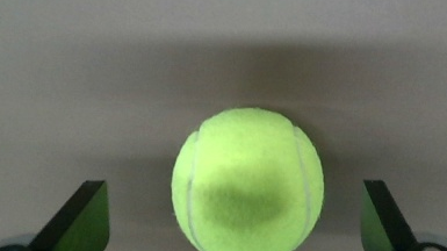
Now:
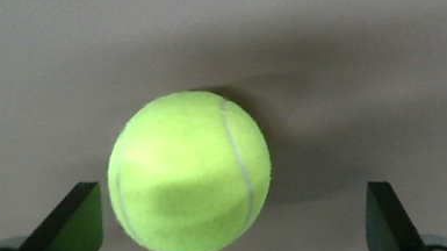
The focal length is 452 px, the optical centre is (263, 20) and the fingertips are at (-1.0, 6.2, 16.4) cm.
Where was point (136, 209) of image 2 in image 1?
[204, 216]
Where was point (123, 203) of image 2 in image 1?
[191, 208]
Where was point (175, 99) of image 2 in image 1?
[253, 116]
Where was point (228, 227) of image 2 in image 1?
[284, 246]
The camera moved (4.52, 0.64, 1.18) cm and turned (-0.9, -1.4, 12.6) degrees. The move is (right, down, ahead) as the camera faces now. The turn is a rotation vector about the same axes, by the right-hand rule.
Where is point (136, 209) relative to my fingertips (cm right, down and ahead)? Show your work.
Match in image 1: (204, 216)
Lens distortion: small
Without the rotation = (204, 216) rotated by (0.9, 1.4, -12.6) degrees = (258, 214)
Disparity in x = 258 - 136 = 122 px
Pixels from centre = 258 - 263 = -5 px
Depth = (focal length * move right - pixels from centre * move ahead) / disparity = (452 * 4.52 - (-5) * 1.18) / 122 = (2043.04 - (-5.9)) / 122 = 2048.94 / 122 = 16.8 cm
Right of the camera = (x - centre x) * depth / focal length = (136 - 263) * 16.8 / 452 = -4.7 cm
Down from the camera = (y - centre y) * depth / focal length = (209 - 20) * 16.8 / 452 = 7.0 cm
From the fingertips = (right, down, depth) - fingertips = (-4.7, 7.0, 16.8) - (-1.0, 6.2, 16.4) = (-3.7, 0.8, 0.4) cm
Would the fingertips close on that exact spot? maybe
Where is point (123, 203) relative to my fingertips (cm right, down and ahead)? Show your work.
Match in image 1: (191, 208)
Lens distortion: small
Without the rotation = (191, 208) rotated by (0.9, 1.4, -12.6) degrees = (244, 209)
Disparity in x = 244 - 123 = 121 px
Pixels from centre = 244 - 263 = -19 px
Depth = (focal length * move right - pixels from centre * move ahead) / disparity = (452 * 4.52 - (-19) * 1.18) / 121 = (2043.04 - (-22.42)) / 121 = 2065.46 / 121 = 17.1 cm
Right of the camera = (x - centre x) * depth / focal length = (123 - 263) * 17.1 / 452 = -5.3 cm
Down from the camera = (y - centre y) * depth / focal length = (203 - 20) * 17.1 / 452 = 6.9 cm
From the fingertips = (right, down, depth) - fingertips = (-5.3, 6.9, 17.1) - (-1.0, 6.2, 16.4) = (-4.3, 0.7, 0.7) cm
Would the fingertips close on that exact spot? maybe
